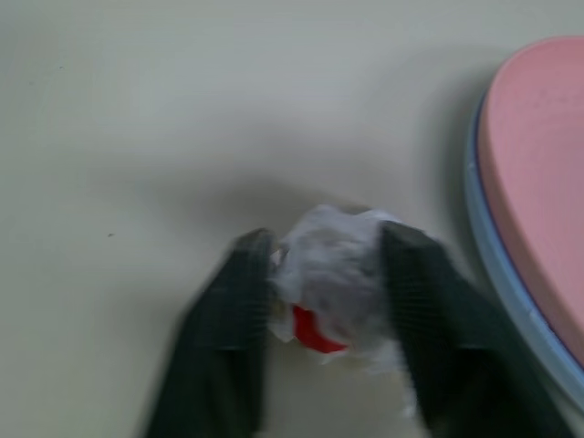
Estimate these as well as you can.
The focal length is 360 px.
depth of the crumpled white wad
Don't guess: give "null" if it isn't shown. 3.6 inches.
